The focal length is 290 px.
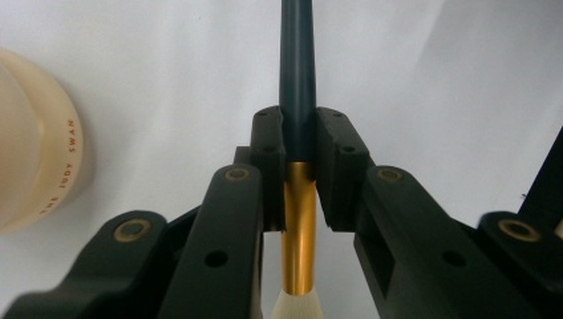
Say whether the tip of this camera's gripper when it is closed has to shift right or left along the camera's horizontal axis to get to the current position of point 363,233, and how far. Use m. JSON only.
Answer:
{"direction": "right", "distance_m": 0.019}

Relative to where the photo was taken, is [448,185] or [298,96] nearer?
[298,96]

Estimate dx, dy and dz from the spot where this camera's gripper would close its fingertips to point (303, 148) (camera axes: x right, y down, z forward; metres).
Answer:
(0.004, 0.000, 0.001)

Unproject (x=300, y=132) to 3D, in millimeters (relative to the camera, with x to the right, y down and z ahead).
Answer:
(7, -10, 110)

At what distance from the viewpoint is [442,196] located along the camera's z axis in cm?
19.1

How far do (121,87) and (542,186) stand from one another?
0.929 feet

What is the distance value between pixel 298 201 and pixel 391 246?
0.046m

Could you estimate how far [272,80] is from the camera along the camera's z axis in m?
0.179

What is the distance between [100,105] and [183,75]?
5.4 centimetres

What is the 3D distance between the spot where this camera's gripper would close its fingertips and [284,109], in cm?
1.6

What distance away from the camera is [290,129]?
0.110 metres

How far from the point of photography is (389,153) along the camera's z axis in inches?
7.35

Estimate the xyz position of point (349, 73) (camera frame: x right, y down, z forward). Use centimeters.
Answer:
(4.3, -5.4, 18.1)

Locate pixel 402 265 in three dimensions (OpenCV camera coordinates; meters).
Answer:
(0.026, 0.022, 0.061)

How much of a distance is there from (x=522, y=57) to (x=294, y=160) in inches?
7.36

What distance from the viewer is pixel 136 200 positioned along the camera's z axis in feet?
0.584

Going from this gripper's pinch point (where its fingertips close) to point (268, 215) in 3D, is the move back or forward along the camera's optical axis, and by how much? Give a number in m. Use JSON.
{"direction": "back", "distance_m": 0.019}

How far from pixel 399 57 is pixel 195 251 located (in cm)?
17.7

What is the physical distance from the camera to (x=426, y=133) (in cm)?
18.7

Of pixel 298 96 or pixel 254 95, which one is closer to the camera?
pixel 298 96

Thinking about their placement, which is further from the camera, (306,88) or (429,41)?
(429,41)

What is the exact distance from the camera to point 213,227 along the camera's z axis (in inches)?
2.44

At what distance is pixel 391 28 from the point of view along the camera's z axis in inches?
7.14

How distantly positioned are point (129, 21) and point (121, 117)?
57 mm

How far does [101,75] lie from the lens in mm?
173
